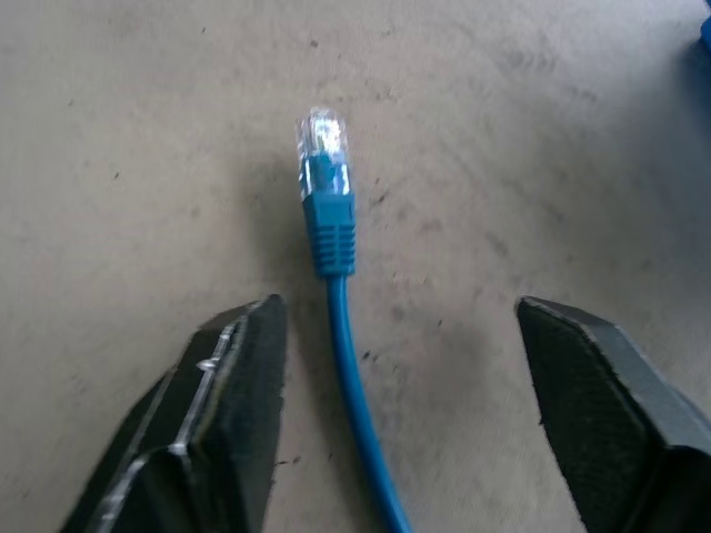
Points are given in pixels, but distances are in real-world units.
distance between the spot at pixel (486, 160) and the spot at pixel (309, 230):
6.2 cm
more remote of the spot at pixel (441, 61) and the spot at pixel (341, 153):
The spot at pixel (441, 61)
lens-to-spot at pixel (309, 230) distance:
10.6 cm
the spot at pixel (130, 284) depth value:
11.1 cm
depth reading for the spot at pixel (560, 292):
11.9 cm
